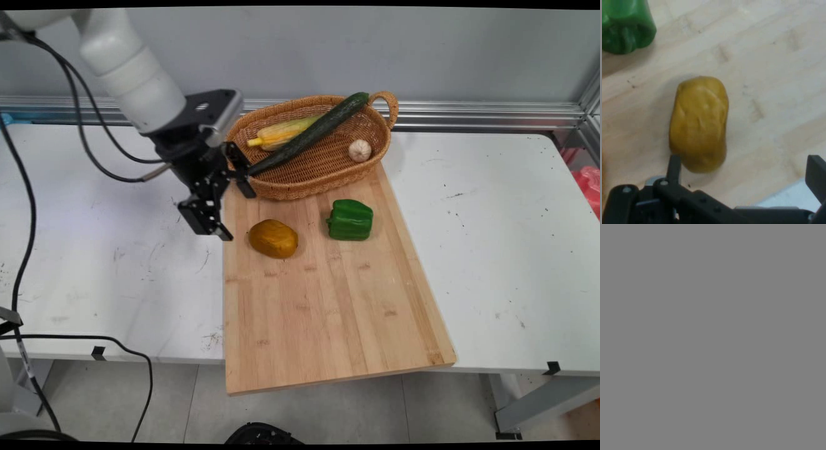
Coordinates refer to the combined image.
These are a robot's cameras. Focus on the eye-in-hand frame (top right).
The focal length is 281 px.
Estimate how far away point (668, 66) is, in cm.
31.1
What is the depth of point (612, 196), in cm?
11.6
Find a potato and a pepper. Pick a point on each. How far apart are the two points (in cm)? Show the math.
Potato: pixel (699, 123), depth ≈ 25.0 cm
Pepper: pixel (618, 23), depth ≈ 26.1 cm
Difference in the image plane ≈ 11.7 cm
Depth difference = 26.1 − 25.0 = 1.1 cm
Total distance = √(difference in the image plane² + depth difference²) = √(11.7² + 1.1²) = 11.8 cm
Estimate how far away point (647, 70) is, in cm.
31.1
